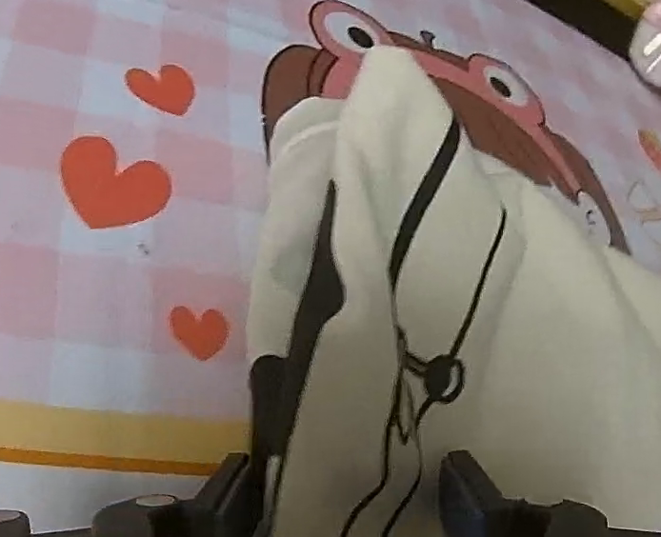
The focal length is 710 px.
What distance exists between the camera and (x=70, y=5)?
226mm

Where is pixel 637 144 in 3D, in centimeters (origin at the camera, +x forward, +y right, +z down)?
(41.0, 19.0, -7.9)

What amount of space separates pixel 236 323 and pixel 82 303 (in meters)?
0.042

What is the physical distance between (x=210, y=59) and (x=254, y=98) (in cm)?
2.2

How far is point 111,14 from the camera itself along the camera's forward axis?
234 mm

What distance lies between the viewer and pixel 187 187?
208mm

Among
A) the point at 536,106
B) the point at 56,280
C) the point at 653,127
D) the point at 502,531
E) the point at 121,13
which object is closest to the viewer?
the point at 502,531

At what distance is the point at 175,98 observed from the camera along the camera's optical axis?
227 millimetres

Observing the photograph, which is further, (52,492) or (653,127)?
(653,127)

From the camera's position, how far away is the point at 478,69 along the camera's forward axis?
0.349 m

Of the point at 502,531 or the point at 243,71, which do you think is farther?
the point at 243,71

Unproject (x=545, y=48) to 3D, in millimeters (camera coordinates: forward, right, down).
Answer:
(414, 133, -138)

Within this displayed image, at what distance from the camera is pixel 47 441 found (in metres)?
0.146

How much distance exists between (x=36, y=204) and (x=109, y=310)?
36 mm

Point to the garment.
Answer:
(503, 328)

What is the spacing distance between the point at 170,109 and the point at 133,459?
0.384 feet

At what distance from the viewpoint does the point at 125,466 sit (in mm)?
153

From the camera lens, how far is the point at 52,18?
0.218 metres
